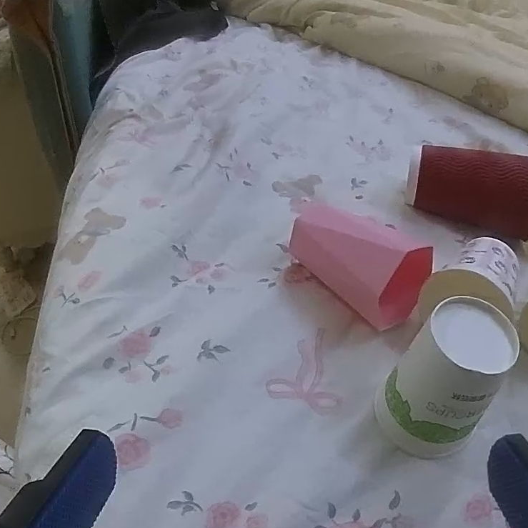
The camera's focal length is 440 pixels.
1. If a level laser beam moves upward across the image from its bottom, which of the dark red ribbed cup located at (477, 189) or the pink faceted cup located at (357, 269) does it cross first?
the pink faceted cup
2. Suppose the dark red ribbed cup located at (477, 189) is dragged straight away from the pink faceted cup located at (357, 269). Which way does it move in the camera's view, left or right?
right
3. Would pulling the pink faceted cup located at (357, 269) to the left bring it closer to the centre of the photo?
yes
